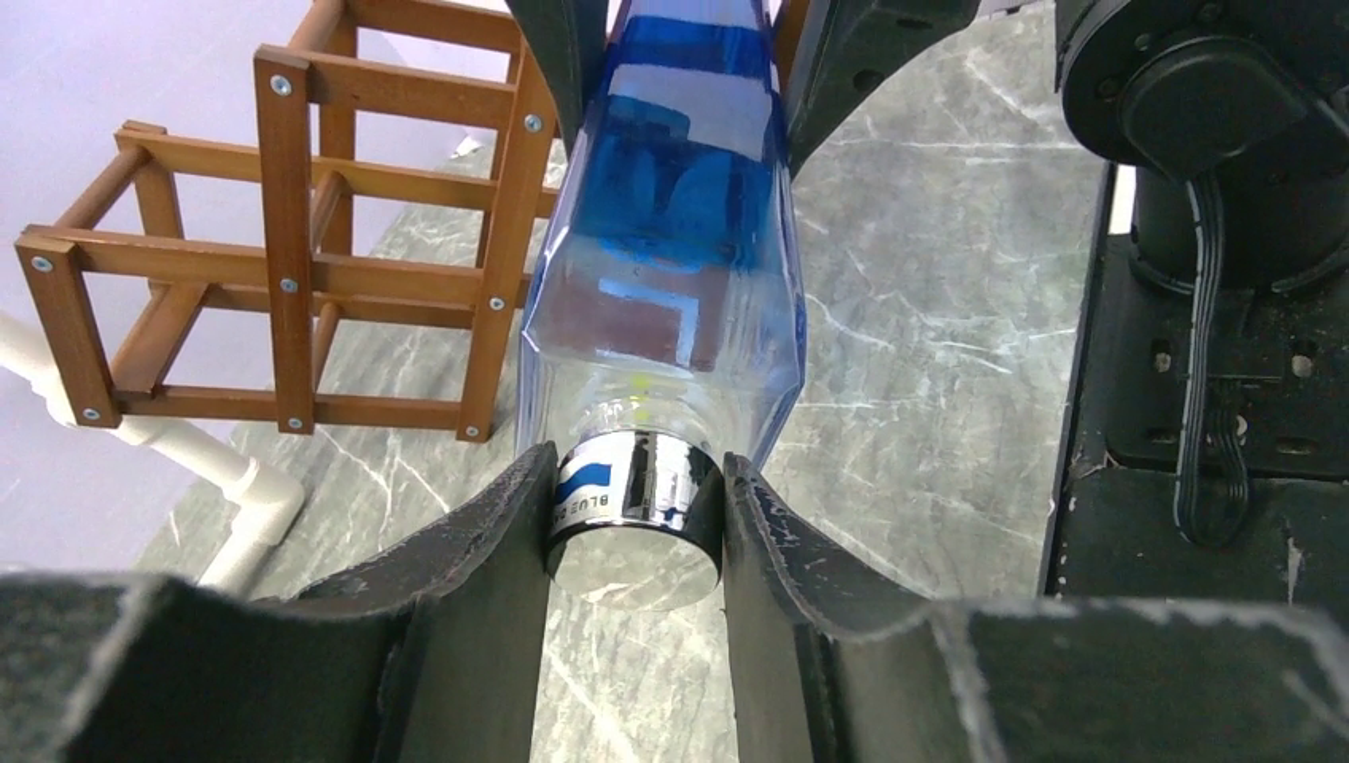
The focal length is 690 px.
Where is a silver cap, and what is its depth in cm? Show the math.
Position in the image: (633, 539)
Edges: (631, 609), (640, 432)
Apparent span = sqrt((640 - 631)^2 + (609 - 432)^2) = 177 px
Actual span ≈ 3.4 cm
Depth = focal length * actual span / apparent span = 690 * 3.4 / 177 = 13.3 cm
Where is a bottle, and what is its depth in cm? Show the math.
Position in the image: (662, 337)
Edges: (527, 304), (802, 304)
Apparent span = 802 - 527 = 275 px
Actual span ≈ 6.1 cm
Depth = focal length * actual span / apparent span = 690 * 6.1 / 275 = 15.3 cm
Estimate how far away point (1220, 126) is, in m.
0.188
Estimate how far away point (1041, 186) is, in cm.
34.6
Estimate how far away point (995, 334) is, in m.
0.310
